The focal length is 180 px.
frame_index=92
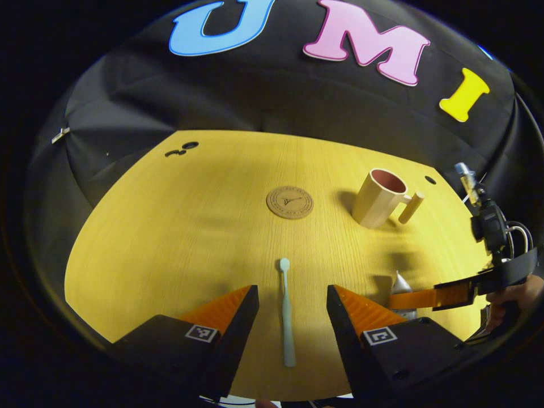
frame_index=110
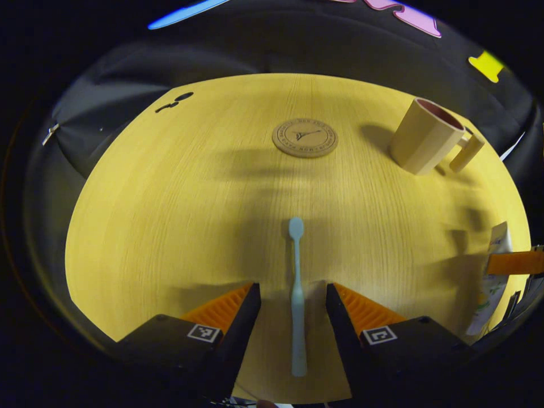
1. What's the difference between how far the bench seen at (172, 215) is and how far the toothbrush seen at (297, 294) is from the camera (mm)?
55 mm
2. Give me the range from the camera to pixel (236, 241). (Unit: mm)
167 mm
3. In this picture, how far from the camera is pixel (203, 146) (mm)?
239 mm
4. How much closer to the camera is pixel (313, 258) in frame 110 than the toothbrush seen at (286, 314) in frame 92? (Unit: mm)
31 mm
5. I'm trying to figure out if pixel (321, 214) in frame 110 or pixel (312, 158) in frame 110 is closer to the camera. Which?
pixel (321, 214) in frame 110
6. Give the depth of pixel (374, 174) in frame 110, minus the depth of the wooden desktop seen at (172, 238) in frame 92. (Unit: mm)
-71 mm
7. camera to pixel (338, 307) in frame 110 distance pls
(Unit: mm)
95 mm
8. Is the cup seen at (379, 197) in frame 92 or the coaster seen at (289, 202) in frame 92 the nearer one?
the cup
